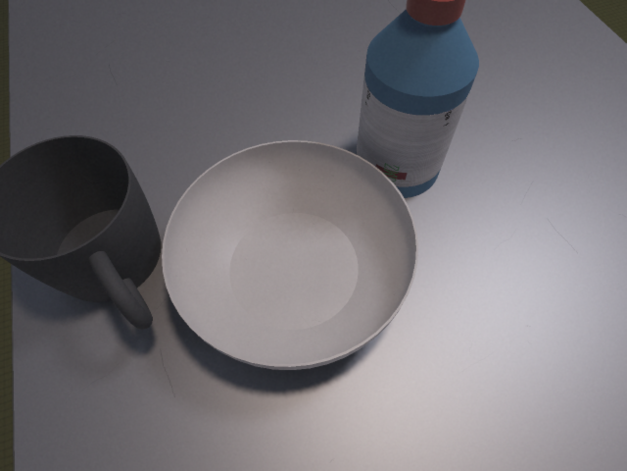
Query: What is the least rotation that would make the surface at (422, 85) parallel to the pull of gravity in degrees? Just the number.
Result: 35
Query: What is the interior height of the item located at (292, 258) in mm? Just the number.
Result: 41
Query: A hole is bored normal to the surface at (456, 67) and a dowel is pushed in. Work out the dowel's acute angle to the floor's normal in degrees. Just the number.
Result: 55
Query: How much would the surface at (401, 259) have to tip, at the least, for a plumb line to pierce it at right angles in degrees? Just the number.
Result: 57
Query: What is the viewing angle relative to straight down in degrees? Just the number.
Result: 30
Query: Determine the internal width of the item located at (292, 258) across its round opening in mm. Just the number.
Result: 151
